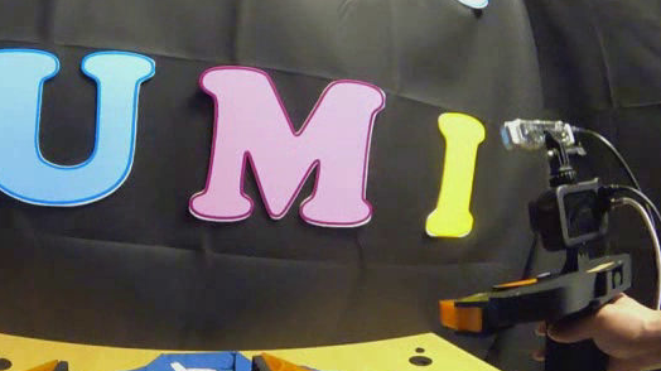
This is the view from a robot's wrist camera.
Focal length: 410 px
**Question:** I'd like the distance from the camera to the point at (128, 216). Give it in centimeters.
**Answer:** about 61.5 cm

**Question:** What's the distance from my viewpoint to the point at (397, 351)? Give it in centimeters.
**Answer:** about 83.3 cm

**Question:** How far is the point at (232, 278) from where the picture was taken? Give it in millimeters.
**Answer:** about 708 mm

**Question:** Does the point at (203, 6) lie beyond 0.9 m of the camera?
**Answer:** no

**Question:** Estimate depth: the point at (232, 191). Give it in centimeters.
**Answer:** about 67.5 cm

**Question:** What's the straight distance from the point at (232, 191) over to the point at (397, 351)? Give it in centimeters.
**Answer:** about 54.7 cm

